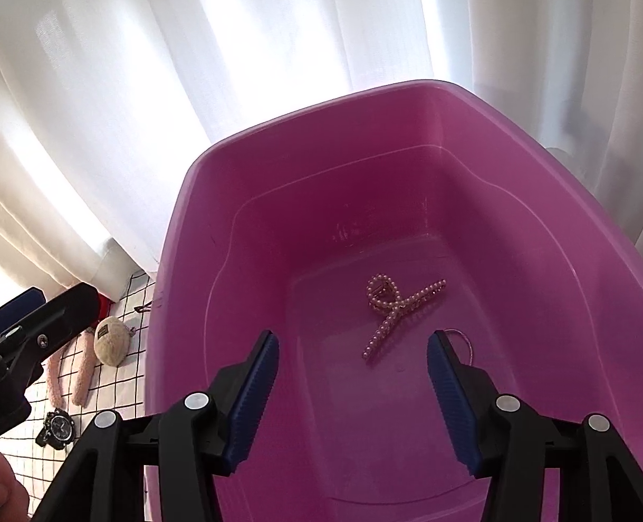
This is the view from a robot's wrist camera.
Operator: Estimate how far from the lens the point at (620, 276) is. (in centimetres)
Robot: 10.4 centimetres
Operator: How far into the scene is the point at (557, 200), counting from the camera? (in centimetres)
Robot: 14.6 centimetres
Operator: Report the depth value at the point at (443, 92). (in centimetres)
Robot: 23.8 centimetres
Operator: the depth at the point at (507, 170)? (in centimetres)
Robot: 19.1 centimetres
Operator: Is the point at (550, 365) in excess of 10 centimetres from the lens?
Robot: yes
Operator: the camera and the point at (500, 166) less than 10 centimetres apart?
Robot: no
